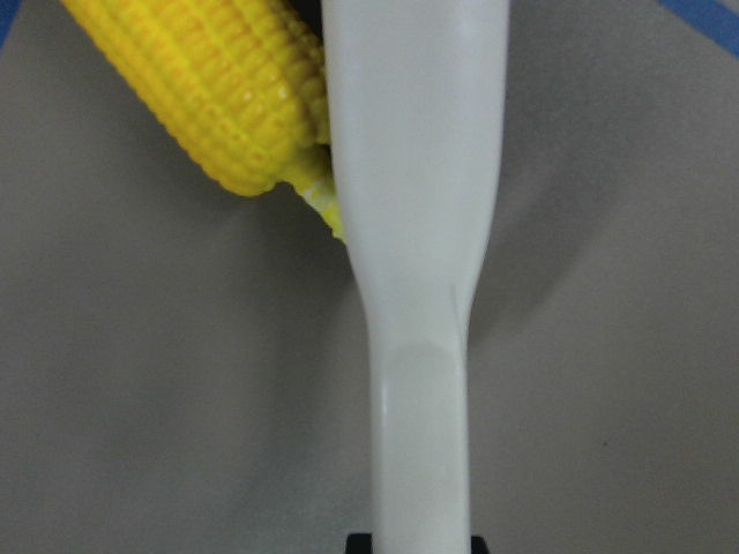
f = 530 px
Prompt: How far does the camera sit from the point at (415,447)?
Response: 11.5 cm.

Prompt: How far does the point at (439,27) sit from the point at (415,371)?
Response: 7.1 cm.

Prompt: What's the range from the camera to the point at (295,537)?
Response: 21.4 cm.

